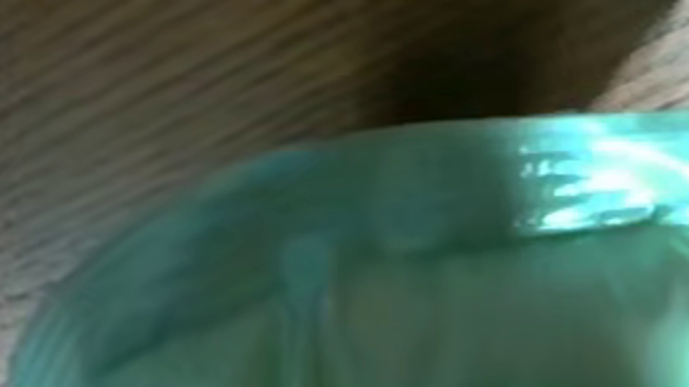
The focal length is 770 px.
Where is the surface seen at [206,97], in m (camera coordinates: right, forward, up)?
(-0.016, 0.093, 0.011)

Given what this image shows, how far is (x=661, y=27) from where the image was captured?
0.08 metres

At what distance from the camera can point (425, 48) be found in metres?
0.09

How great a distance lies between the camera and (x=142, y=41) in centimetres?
8.9

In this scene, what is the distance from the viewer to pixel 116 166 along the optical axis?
0.10 m

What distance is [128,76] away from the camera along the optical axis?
3.63 inches

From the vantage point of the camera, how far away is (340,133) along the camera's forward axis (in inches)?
3.66

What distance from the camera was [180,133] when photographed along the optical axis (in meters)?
0.10

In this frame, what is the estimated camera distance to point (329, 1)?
8.4 centimetres

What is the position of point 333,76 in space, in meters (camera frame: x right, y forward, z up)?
(-0.001, 0.089, 0.013)

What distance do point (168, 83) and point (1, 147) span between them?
24 mm

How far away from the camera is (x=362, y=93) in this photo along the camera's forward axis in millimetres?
89

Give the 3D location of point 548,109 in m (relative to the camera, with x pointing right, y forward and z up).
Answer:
(0.024, 0.087, 0.010)
